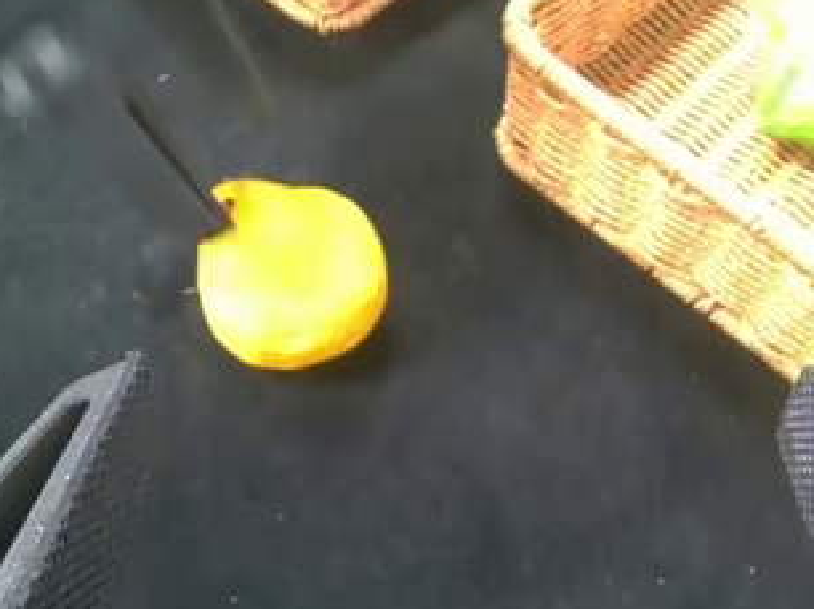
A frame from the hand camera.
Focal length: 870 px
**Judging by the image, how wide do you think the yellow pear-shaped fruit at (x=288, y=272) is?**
0.072m

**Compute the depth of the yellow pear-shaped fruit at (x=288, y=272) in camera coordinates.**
0.321m

